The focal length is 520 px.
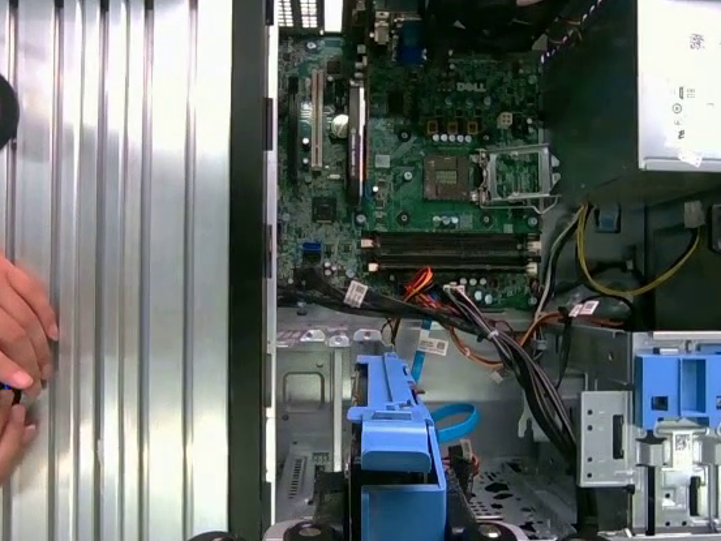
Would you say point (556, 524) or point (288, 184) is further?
point (288, 184)

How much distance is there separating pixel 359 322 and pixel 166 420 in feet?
0.639

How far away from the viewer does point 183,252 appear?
467mm

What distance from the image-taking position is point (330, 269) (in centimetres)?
45.6

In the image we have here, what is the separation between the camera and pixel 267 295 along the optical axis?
308 millimetres

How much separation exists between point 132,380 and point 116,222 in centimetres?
14.3

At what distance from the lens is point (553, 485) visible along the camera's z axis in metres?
0.429

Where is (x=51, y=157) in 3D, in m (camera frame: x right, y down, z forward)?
(-0.279, -0.102, 0.466)

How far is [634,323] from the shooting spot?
43.8 cm

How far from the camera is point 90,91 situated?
47.1 cm

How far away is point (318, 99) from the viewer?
1.500ft

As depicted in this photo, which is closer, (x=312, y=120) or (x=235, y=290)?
(x=235, y=290)

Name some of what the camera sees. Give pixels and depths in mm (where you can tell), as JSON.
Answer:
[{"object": "blue flat cable", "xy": [455, 423]}, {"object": "cage", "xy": [309, 403], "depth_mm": 466}]

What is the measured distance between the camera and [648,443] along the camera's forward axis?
0.320 metres

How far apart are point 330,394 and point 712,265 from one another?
1.081ft

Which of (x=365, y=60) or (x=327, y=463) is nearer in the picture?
(x=365, y=60)

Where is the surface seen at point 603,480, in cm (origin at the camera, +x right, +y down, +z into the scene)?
(15.4, 13.3, 32.2)

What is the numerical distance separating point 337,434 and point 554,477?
19.0 centimetres
